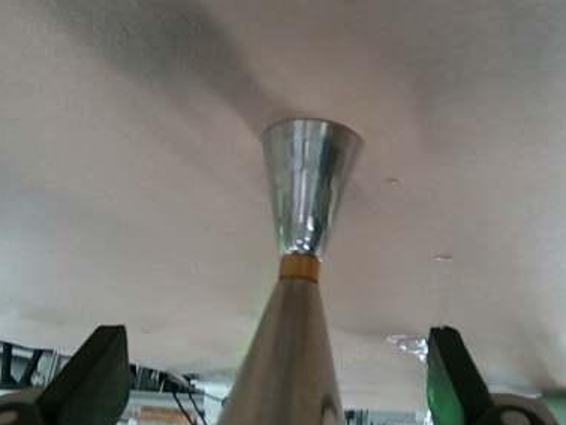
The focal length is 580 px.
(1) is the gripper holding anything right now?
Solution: no, the two dark fingers are wide open and don't seem to be gripping anything.
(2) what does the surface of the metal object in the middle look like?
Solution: it's smooth and shiny, with streaky reflections on the metal.
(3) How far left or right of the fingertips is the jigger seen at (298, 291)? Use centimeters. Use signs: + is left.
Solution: -0.5
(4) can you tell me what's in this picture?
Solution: a shiny metal double-cone jigger with a gold-colored band around its narrow middle is on a pale surface, with two dark gripper fingers at the bottom corners and some cables and clutter behind them.
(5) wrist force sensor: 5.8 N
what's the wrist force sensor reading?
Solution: 5.8 N
